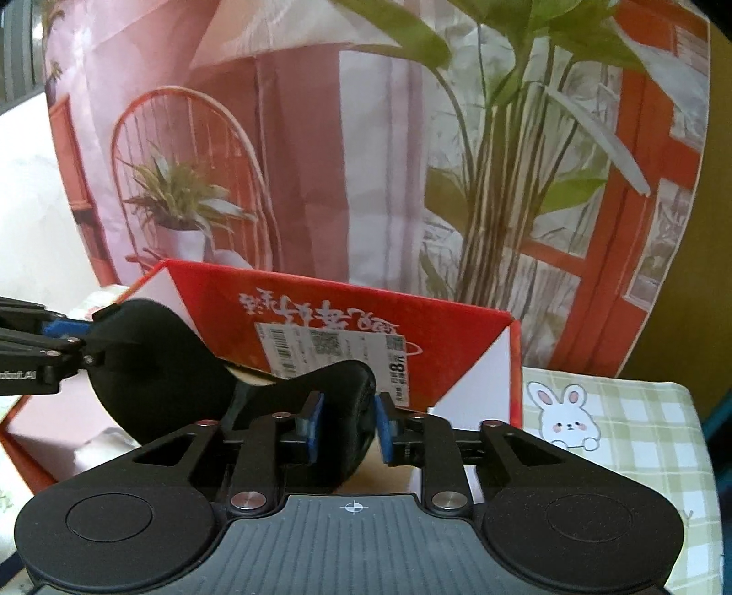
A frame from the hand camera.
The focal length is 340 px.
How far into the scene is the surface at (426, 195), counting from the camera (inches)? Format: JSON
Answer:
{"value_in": 13.5}
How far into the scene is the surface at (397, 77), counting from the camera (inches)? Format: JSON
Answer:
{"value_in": 10.7}
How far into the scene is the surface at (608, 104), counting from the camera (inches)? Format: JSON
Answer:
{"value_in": 7.7}
